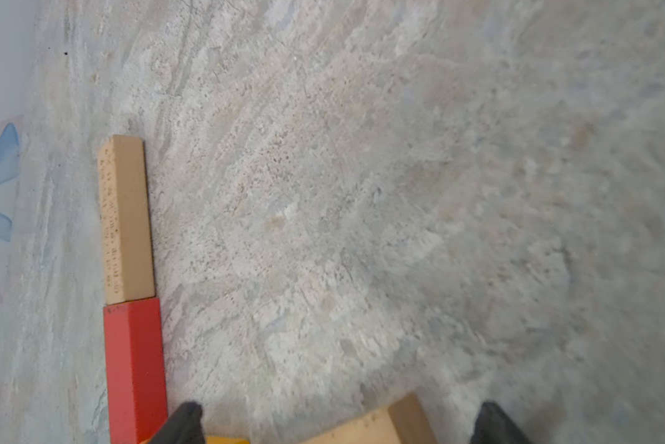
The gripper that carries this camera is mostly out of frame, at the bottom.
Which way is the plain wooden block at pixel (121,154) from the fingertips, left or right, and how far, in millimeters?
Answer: Maybe 109 millimeters to the left.
